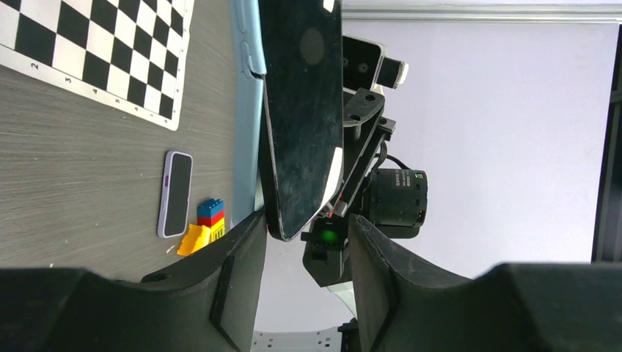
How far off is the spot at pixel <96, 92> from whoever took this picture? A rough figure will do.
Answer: Looks like 15 inches.
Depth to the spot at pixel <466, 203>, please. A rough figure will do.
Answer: The spot at pixel <466, 203> sits about 32 inches away.
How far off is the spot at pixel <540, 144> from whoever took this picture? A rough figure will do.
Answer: Roughly 31 inches from the viewpoint.
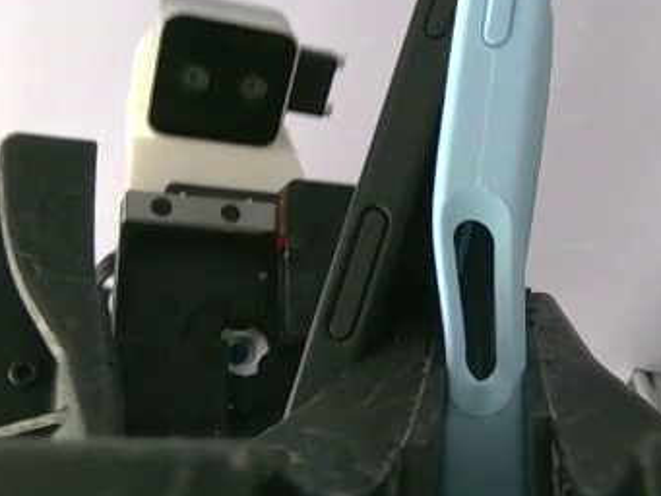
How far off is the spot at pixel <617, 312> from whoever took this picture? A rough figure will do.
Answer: Looks like 29 inches.
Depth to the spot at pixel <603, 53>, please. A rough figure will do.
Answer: The spot at pixel <603, 53> sits about 25 inches away.
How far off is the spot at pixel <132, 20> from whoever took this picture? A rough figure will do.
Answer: Roughly 25 inches from the viewpoint.
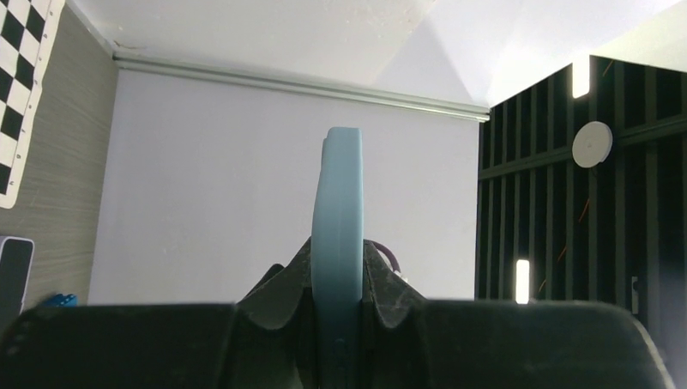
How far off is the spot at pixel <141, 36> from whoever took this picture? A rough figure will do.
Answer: Looks like 29 inches.
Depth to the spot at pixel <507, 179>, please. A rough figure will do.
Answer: The spot at pixel <507, 179> sits about 105 inches away.
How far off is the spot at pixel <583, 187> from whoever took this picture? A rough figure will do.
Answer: Roughly 83 inches from the viewpoint.
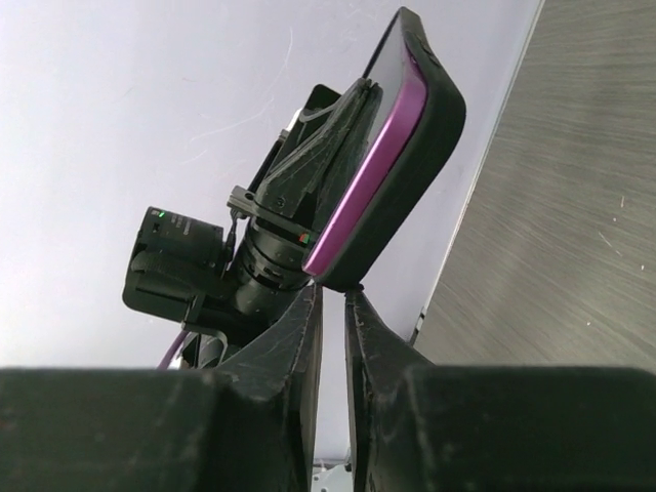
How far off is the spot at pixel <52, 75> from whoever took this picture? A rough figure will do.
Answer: Looks like 22 inches.
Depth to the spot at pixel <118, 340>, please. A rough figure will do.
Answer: The spot at pixel <118, 340> sits about 27 inches away.
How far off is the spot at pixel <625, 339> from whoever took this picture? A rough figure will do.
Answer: Roughly 15 inches from the viewpoint.
